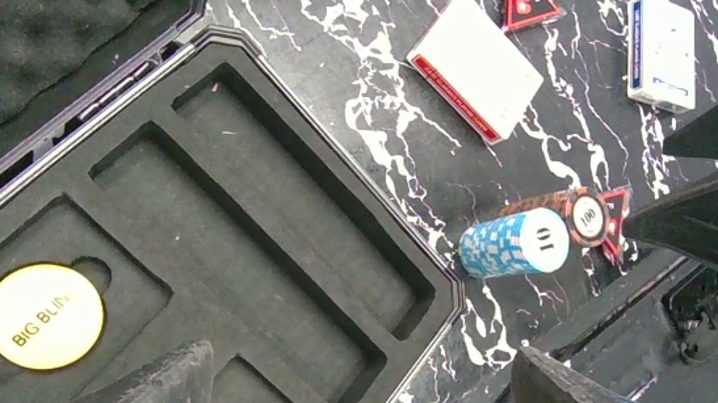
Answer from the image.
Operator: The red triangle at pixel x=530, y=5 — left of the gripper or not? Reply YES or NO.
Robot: NO
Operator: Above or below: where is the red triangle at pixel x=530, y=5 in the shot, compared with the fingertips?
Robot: above
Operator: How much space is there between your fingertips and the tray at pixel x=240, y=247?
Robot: 17.1 centimeters
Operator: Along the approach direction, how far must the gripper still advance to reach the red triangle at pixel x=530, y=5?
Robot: 37.2 centimeters
